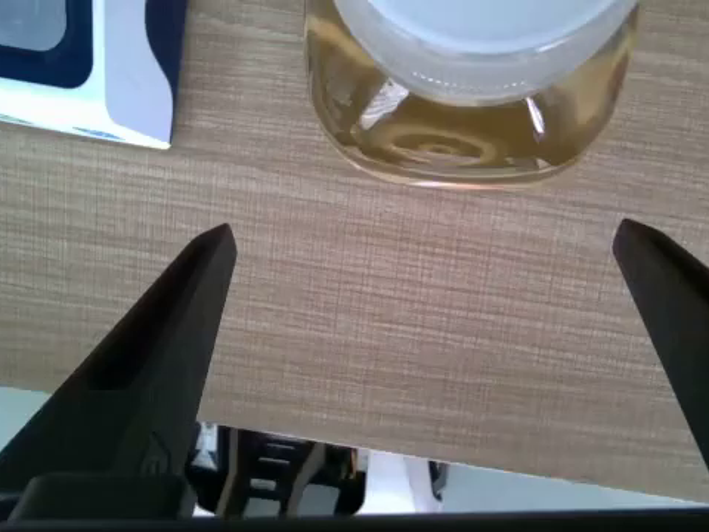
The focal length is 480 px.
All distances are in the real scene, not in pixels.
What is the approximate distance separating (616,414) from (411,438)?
0.10m

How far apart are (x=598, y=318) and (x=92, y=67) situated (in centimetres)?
23.0

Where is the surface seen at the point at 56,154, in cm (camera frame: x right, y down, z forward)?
(-14.2, -5.4, 23.8)

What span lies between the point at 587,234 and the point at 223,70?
7.11 inches

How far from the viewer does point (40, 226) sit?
0.24 metres

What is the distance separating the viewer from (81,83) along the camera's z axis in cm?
18.2

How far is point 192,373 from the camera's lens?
3.87 inches

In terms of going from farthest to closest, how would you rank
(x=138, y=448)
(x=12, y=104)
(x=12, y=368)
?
(x=12, y=368)
(x=12, y=104)
(x=138, y=448)

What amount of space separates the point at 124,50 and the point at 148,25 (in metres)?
0.02

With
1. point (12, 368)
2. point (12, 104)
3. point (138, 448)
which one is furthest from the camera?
point (12, 368)

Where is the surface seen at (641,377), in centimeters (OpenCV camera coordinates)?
(13.2, 5.1, 21.2)

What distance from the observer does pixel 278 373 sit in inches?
9.27

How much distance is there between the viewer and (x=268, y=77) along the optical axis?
0.22 metres

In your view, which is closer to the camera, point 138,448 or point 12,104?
point 138,448

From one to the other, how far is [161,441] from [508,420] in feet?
0.59

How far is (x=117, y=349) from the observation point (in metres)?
0.09

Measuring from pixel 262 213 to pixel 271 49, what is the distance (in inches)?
2.92

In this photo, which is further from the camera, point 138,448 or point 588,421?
point 588,421

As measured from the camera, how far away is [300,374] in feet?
0.77

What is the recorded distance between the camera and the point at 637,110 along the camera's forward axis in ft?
0.65

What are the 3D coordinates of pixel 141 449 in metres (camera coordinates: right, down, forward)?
(-0.032, 0.028, 0.074)

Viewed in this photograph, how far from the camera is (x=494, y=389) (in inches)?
8.72
